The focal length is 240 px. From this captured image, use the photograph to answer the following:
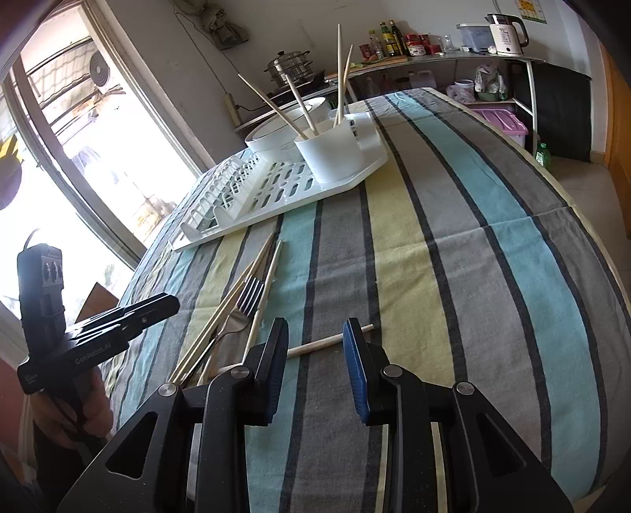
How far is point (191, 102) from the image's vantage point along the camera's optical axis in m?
1.00

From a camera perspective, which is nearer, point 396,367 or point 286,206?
point 396,367

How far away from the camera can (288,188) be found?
1.056 ft

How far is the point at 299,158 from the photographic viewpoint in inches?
14.32

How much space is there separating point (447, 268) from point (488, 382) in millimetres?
87

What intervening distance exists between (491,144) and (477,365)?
0.27 m

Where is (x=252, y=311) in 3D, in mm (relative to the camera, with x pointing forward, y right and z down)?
(207, -54, 41)

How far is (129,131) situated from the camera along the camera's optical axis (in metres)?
1.53

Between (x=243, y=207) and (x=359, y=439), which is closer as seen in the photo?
(x=359, y=439)

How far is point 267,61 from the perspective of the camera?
1.23m

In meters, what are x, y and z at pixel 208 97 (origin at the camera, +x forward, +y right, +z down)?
(1.079, -0.618, -0.986)

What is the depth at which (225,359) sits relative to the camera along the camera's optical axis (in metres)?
0.19

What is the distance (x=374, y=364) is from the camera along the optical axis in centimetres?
8.6

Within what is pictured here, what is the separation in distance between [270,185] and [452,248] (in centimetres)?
28.8

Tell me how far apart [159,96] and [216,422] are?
1.47 metres

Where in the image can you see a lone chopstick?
[329, 342]

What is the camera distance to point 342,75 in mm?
214

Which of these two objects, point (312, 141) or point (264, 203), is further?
point (264, 203)
